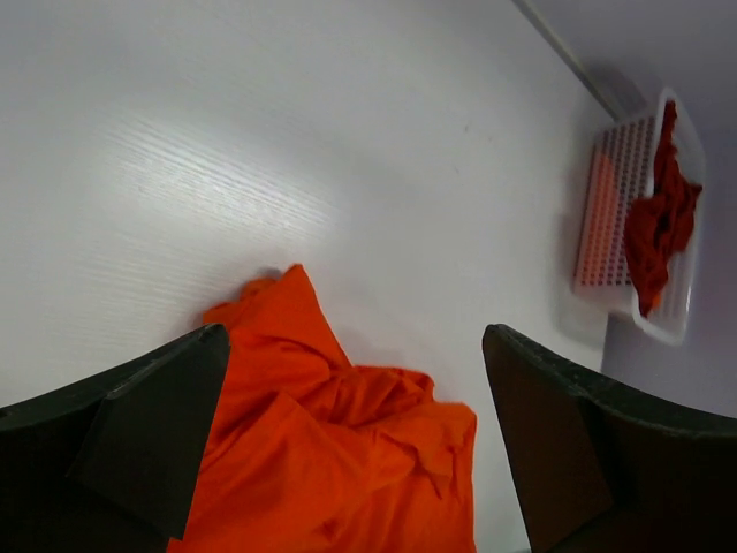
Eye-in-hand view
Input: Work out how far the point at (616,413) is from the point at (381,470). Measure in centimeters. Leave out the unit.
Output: 29.4
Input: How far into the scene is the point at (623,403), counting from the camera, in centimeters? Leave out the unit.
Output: 8.0
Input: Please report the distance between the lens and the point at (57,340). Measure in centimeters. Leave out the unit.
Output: 26.6
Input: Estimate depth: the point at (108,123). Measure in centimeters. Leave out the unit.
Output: 27.8
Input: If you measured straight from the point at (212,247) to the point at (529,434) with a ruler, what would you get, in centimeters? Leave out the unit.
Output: 27.2
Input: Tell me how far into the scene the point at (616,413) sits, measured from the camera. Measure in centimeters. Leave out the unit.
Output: 7.4
